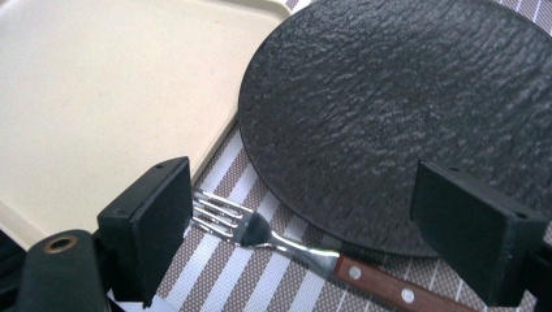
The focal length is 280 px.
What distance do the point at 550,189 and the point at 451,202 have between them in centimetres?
11.6

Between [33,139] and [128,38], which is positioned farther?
[128,38]

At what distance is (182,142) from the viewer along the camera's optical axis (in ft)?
0.71

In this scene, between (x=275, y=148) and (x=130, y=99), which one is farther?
(x=130, y=99)

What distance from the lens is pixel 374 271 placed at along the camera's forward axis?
0.15 m

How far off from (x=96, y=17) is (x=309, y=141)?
0.29 m

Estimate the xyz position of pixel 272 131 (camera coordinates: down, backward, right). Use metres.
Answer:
(-0.016, -0.189, -0.002)

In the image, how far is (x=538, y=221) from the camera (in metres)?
0.06

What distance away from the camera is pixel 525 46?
0.606 ft

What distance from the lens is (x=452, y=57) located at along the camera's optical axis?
0.652 feet

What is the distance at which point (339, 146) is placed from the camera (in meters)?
0.18

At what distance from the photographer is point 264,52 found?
8.53 inches

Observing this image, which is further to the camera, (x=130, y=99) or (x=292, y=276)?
(x=130, y=99)

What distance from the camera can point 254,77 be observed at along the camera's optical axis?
0.21m

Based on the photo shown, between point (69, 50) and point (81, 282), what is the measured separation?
327mm

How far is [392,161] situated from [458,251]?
0.338 feet

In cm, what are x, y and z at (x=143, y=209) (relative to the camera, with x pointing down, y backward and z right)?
(1.3, -6.7, -3.1)
